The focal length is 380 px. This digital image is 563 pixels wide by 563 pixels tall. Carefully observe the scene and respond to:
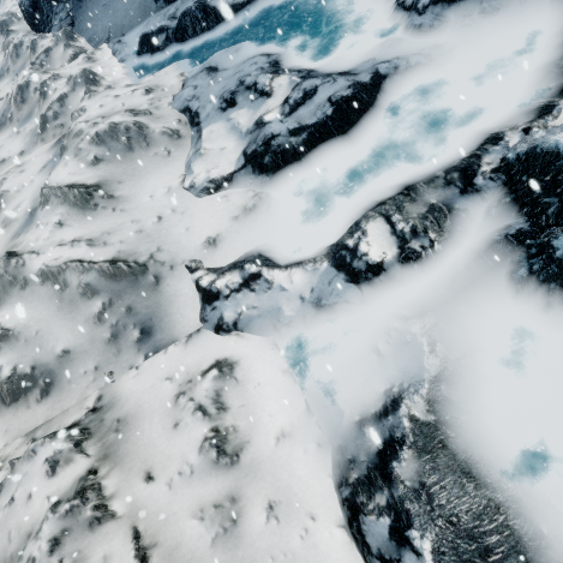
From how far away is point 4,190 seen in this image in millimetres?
9039

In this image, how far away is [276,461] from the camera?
4.31 m

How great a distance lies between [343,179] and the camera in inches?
239

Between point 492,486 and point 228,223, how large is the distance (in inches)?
193

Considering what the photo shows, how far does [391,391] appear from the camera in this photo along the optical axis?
4174 millimetres

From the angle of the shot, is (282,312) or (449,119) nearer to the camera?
(282,312)

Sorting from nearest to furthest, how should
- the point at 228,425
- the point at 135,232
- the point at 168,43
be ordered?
the point at 228,425 < the point at 135,232 < the point at 168,43

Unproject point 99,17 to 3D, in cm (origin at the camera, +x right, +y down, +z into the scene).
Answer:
(-671, -972, 1373)

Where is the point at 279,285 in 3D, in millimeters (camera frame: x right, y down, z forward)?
(-36, 41, 5286)

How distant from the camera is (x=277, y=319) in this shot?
5.22m

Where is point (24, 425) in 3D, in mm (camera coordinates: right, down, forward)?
(-3809, 2125, 5755)

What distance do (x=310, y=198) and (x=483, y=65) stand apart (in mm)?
3212

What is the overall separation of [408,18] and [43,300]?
310 inches

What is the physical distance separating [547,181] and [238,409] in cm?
430

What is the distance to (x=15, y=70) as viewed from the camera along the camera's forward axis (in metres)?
14.4

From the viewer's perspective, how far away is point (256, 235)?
6.15 m

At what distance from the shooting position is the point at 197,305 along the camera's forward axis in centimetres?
587

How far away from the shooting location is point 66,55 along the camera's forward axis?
13.1m

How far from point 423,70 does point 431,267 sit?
3493 mm

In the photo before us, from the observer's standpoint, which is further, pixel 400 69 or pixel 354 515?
pixel 400 69

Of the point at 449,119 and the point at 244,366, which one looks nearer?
the point at 244,366

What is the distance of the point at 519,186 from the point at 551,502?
10.4ft

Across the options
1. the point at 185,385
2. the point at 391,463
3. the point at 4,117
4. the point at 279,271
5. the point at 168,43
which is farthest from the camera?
the point at 4,117
